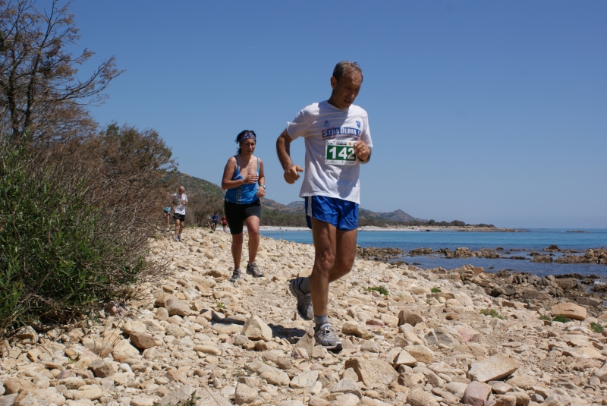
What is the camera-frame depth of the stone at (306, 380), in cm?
321.7
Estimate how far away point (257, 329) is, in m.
3.957
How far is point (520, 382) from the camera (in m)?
3.340
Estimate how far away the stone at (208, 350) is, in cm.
358.4
